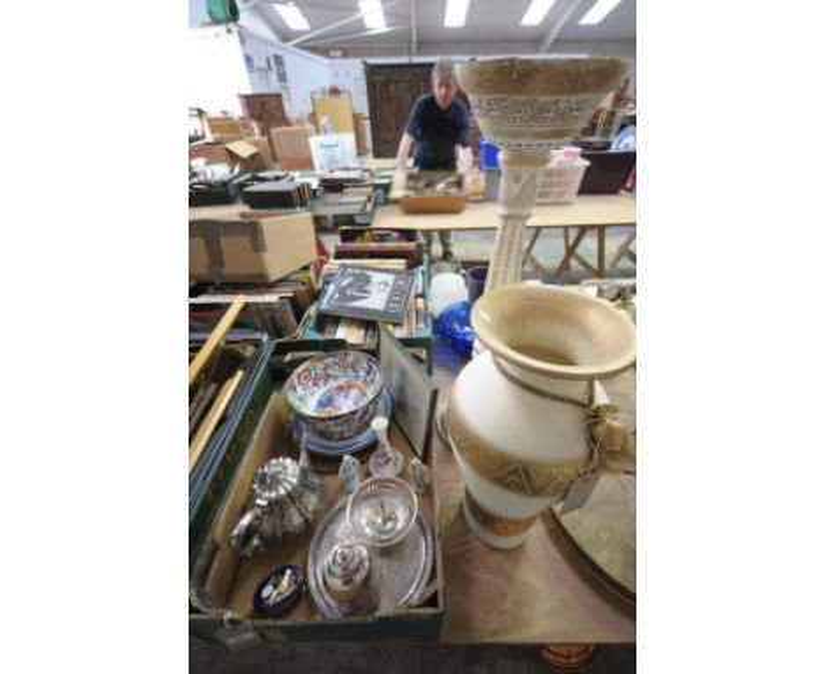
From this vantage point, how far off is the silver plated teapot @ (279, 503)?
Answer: Somewhere near 75.8 cm.
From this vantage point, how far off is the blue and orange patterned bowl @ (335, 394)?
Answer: Somewhere near 97.9 cm.
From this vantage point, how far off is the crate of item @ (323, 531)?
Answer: Somewhere near 78.9 cm.
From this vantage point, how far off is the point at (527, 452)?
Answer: Somewhere near 58.6 cm.
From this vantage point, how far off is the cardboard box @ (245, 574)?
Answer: Somewhere near 74.9 cm.
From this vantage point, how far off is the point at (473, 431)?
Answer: Somewhere near 62.0 cm.
